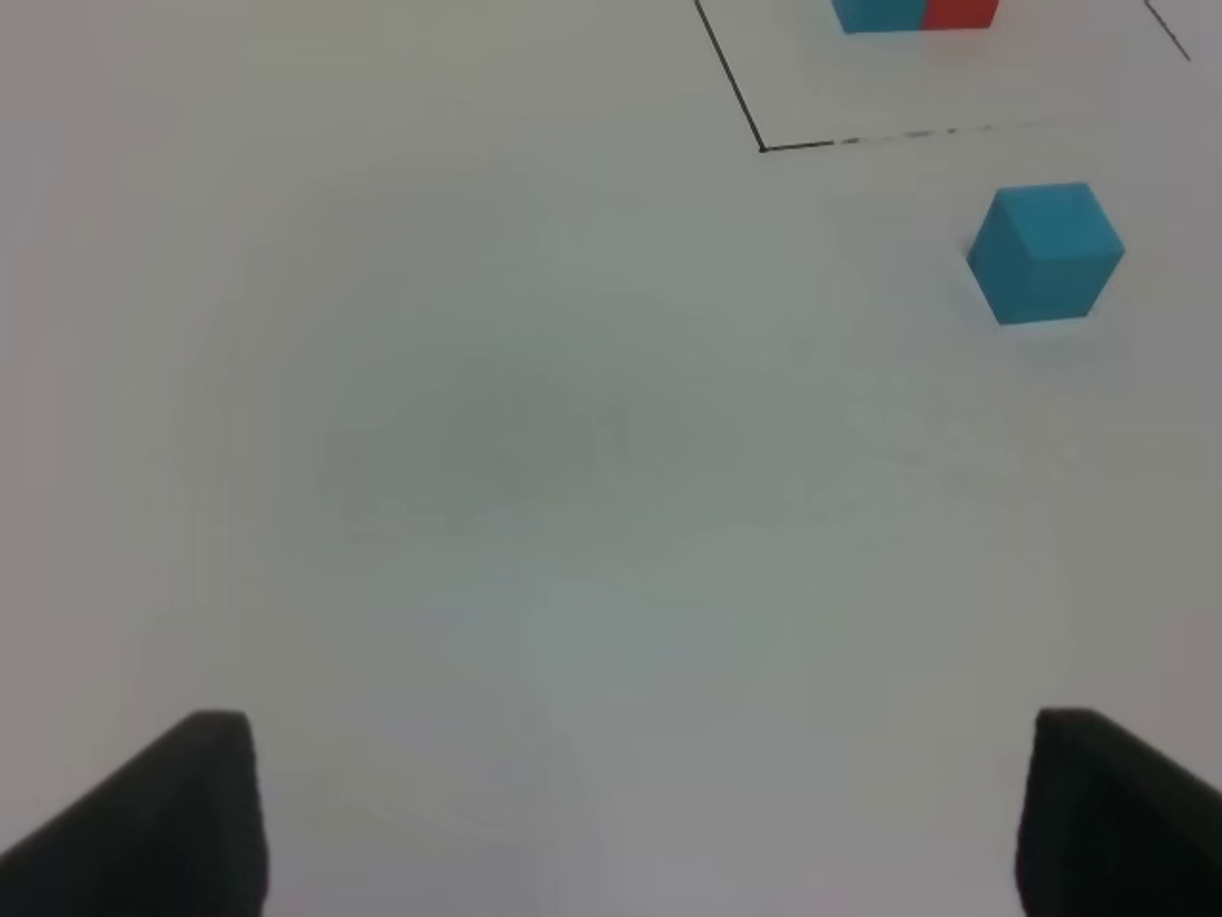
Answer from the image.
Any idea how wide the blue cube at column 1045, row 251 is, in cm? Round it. Approx. 6cm
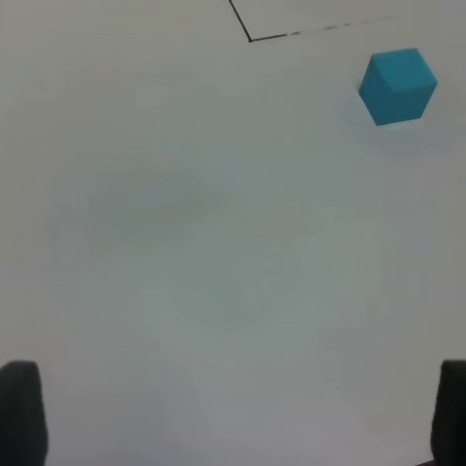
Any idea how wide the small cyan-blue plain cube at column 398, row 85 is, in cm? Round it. Approx. 6cm
